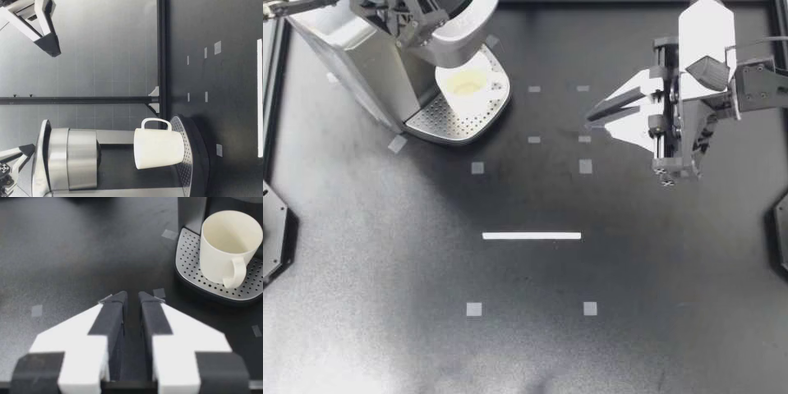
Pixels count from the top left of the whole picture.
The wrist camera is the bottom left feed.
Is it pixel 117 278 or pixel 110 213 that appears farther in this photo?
pixel 110 213

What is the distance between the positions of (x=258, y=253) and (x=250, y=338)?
0.141 meters

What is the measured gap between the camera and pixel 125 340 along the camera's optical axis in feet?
1.366

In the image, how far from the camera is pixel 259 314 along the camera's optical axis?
16.38 inches

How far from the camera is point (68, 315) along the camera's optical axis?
1.476 ft

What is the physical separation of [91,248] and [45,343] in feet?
1.526

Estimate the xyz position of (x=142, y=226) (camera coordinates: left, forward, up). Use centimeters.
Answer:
(-2.5, 53.1, 14.8)

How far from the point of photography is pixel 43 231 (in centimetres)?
55.3

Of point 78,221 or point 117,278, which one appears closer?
point 117,278

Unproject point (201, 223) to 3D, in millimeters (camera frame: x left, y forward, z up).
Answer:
(-120, 441, 128)

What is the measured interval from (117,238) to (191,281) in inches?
7.28

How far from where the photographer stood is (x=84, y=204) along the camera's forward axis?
58.0cm

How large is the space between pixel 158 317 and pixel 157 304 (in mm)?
15

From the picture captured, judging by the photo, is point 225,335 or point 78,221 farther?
point 78,221

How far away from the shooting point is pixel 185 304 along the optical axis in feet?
1.435

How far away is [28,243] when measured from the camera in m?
0.540

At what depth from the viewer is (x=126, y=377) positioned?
15.26 inches

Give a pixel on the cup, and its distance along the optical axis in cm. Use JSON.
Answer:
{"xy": [225, 246], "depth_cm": 42.0}
